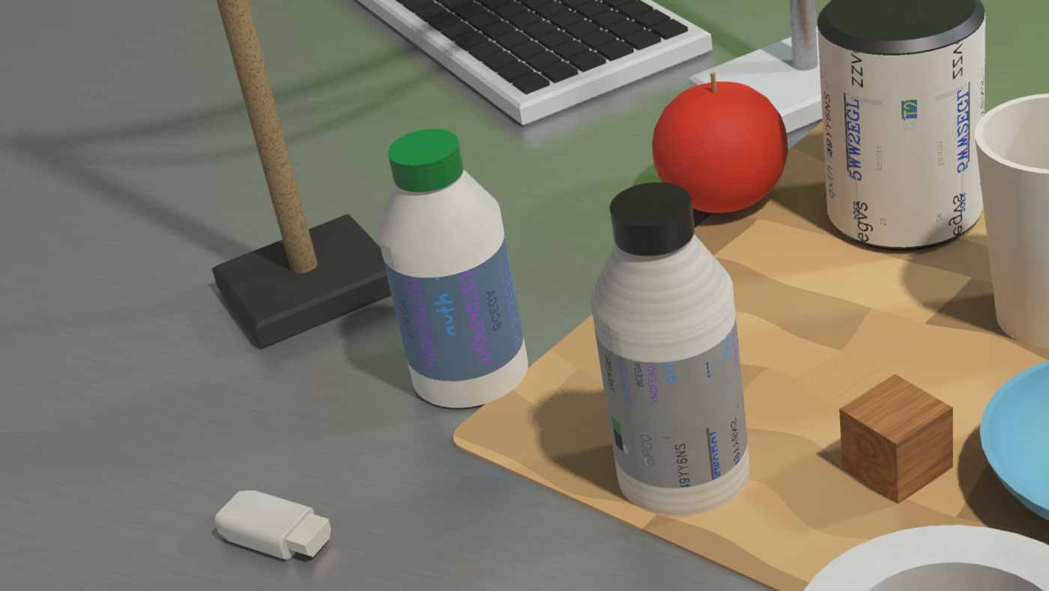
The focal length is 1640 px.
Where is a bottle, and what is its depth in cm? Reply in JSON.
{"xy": [449, 275], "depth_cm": 68.7}
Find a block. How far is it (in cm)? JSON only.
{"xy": [897, 438], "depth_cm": 62.1}
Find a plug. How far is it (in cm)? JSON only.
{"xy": [272, 525], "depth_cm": 66.3}
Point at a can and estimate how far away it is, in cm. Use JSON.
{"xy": [902, 118], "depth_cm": 73.1}
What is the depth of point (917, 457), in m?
0.631
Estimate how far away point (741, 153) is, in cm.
78.6
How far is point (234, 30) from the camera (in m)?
0.739
